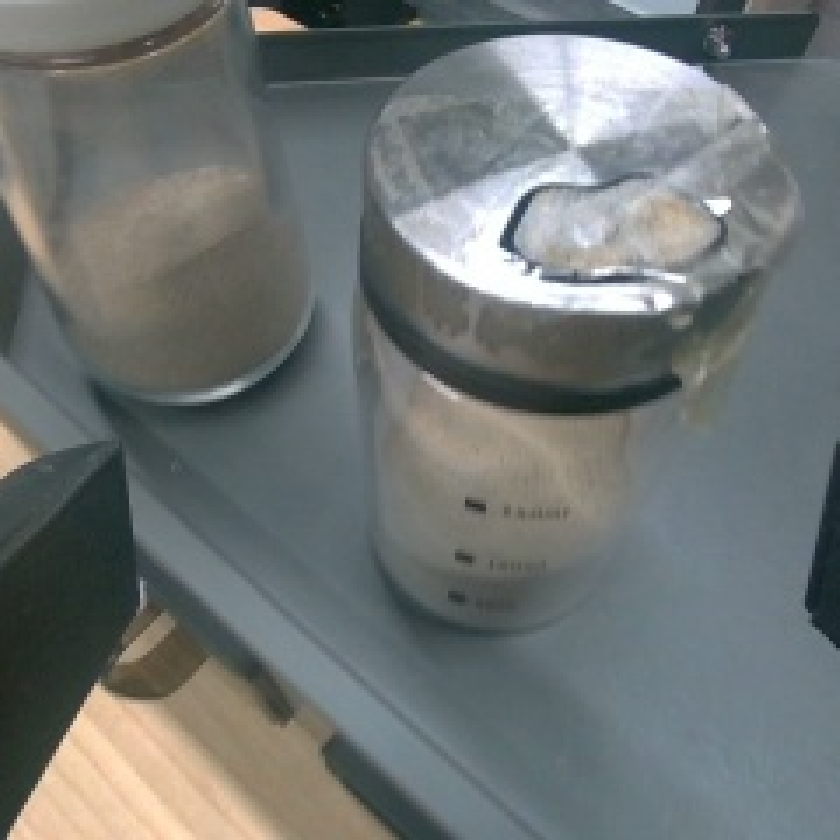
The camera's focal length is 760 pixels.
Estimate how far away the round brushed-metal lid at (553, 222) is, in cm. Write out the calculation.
Real size ≈ 4.9 cm
Opposite edges: (367, 214), (790, 233)
Size in pixels = √((790 − 367)² + (233 − 214)²) = 423 px
Depth = focal length × real size / size in pixels = 760 × 4.9 / 423 = 8.8 cm
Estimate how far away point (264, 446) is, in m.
0.195
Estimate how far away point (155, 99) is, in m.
0.134
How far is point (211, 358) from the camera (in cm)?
18.5
